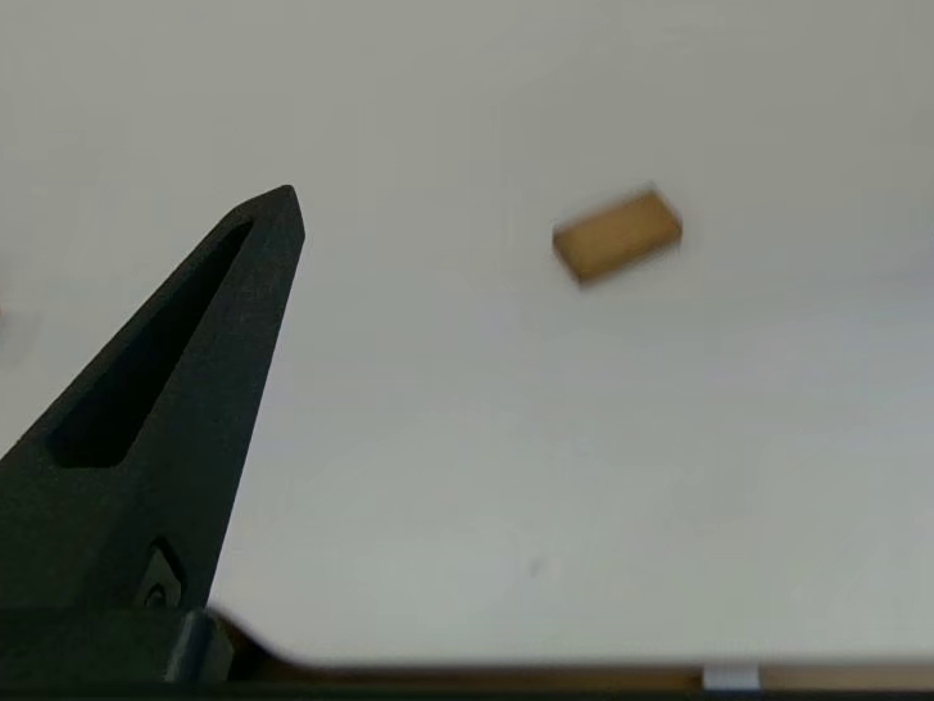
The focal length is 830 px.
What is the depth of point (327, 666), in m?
0.314
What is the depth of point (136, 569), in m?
0.074
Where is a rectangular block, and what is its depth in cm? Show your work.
Pixel: (634, 227)
Edges: (562, 260), (673, 212)
Apparent span = √((673 - 562)² + (260 - 212)²) = 121 px
Actual span ≈ 6.3 cm
Distance from the camera = focal length × actual span / apparent span = 830 × 6.3 / 121 = 43.2 cm
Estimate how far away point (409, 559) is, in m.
0.339
